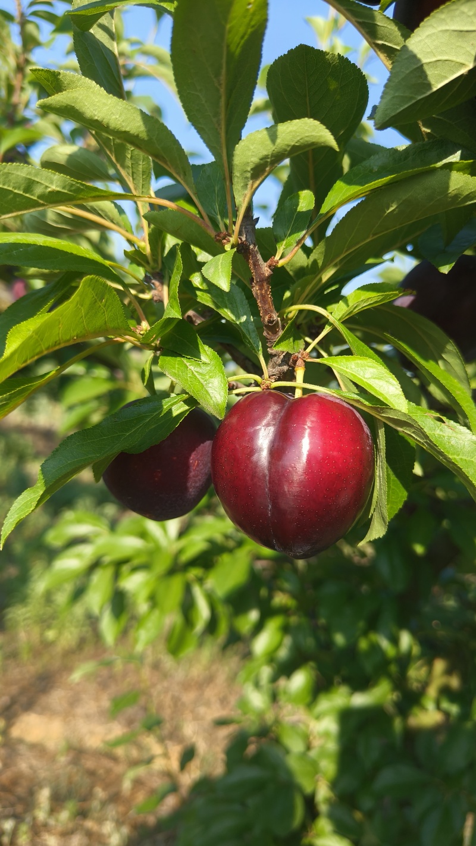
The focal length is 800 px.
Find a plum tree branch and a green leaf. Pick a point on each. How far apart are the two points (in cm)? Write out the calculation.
Plum tree branch: at (262, 295), depth: about 29.4 cm
Green leaf: at (321, 103), depth: about 30.2 cm
Offset across the image: about 7.8 cm
Depth offset = 30.2 - 29.4 = 0.8 cm
Total distance = sqrt(offset across the image^2 + depth offset^2) = sqrt(7.8^2 + 0.8^2) = 7.8 cm
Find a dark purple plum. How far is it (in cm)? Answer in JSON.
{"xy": [293, 469], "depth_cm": 27.3}
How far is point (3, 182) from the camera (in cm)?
26.4
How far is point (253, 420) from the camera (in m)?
0.28
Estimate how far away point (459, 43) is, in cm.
26.4
